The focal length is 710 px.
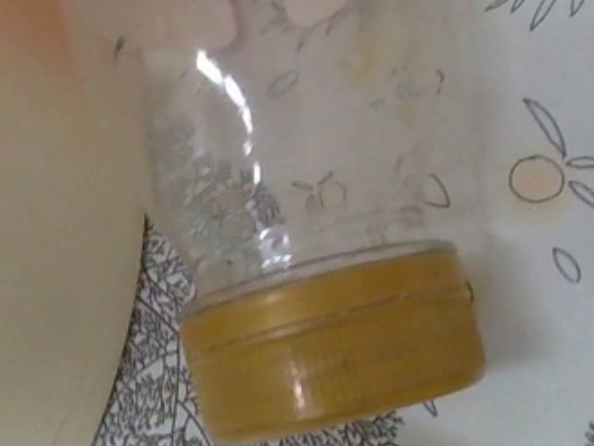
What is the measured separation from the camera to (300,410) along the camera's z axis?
82 mm

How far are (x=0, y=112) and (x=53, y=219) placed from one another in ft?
0.074

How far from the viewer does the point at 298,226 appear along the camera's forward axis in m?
0.091

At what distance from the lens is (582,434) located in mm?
104

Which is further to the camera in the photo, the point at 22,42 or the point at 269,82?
the point at 22,42

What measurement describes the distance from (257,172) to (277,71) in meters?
0.013

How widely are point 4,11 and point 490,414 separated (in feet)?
0.341

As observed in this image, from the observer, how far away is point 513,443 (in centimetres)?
10.8

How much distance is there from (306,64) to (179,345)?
73mm

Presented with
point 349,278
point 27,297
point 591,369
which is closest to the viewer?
point 349,278

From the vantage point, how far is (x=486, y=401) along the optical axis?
0.365 feet

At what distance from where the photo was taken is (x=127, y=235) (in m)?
0.147

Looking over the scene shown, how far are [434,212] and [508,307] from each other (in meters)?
0.020

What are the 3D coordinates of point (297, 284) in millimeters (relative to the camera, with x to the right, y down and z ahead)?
(0, 7, 82)

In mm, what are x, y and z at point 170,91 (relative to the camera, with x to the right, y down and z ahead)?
(-17, -18, 93)

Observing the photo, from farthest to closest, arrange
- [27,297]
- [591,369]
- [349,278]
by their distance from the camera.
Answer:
[27,297], [591,369], [349,278]

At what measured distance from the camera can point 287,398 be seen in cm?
8.3

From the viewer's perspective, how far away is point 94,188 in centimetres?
13.8

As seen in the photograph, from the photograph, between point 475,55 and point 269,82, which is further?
point 475,55

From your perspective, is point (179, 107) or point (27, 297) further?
point (27, 297)

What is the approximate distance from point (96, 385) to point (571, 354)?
3.68 inches

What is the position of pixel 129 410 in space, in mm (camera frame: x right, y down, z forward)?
(-34, 38, 146)

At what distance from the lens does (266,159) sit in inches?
3.59
